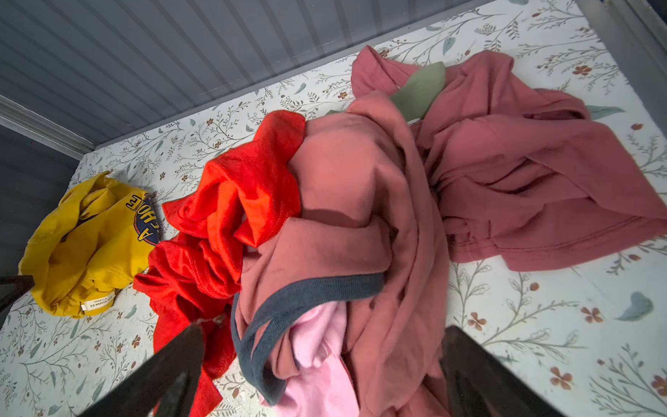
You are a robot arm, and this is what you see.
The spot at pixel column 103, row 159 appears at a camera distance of 61 centimeters.
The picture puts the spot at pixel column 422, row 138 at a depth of 26 centimeters.
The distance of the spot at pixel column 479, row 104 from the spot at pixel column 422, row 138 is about 7 centimeters.
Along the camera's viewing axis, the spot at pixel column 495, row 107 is 25 centimeters out.
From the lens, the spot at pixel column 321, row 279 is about 17 centimeters away.
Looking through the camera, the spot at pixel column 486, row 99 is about 26 centimeters away.
